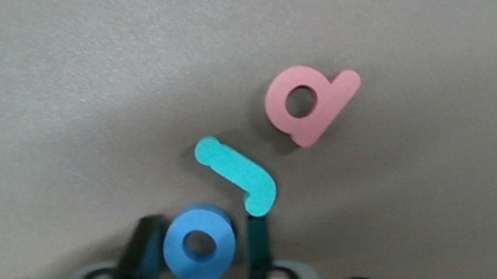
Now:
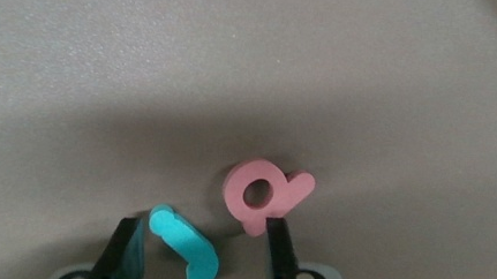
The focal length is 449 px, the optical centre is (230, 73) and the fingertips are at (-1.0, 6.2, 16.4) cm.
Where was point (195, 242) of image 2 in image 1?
[248, 169]
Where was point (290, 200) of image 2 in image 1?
[336, 101]
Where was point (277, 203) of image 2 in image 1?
[323, 107]
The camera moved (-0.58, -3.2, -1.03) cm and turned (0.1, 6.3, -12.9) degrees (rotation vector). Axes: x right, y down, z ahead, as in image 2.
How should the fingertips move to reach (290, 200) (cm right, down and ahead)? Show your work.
In image 1: (336, 101)
Lens distortion: small
Corrected for the turn = (336, 101) rotated by (-0.1, -6.3, 12.9) degrees = (277, 118)
Disparity in y = 118 − 200 = -82 px
Pixels from centre = 118 − 73 = 45 px
Depth = (focal length × move down − pixels from centre × move ahead) / disparity = (449 × (-3.2) − 45 × (-1.03)) / (-82) = (-1436.8 − (-46.35)) / (-82) = -1390.45 / (-82) = 17.0 cm
Right of the camera = (x − centre x) × depth / focal length = (290 − 230) × 17.0 / 449 = 2.3 cm
Down from the camera = (y − centre y) × depth / focal length = (200 − 73) × 17.0 / 449 = 4.8 cm
Offset = (right, down, depth) − fingertips = (2.3, 4.8, 17.0) − (-1.0, 6.2, 16.4) = (3.3, -1.4, 0.6) cm
Between the fingers? maybe
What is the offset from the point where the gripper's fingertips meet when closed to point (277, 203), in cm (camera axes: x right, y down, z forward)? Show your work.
In image 1: (323, 107)
Lens distortion: small
Corrected for the turn = (323, 107) rotated by (-0.1, -6.3, 12.9) degrees = (263, 121)
Disparity in y = 121 − 203 = -82 px
Pixels from centre = 121 − 73 = 48 px
Depth = (focal length × move down − pixels from centre × move ahead) / disparity = (449 × (-3.2) − 48 × (-1.03)) / (-82) = (-1436.8 − (-49.44)) / (-82) = -1387.36 / (-82) = 16.9 cm
Right of the camera = (x − centre x) × depth / focal length = (277 − 230) × 16.9 / 449 = 1.8 cm
Down from the camera = (y − centre y) × depth / focal length = (203 − 73) × 16.9 / 449 = 4.9 cm
Offset = (right, down, depth) − fingertips = (1.8, 4.9, 16.9) − (-1.0, 6.2, 16.4) = (2.8, -1.3, 0.5) cm
Between the fingers? maybe
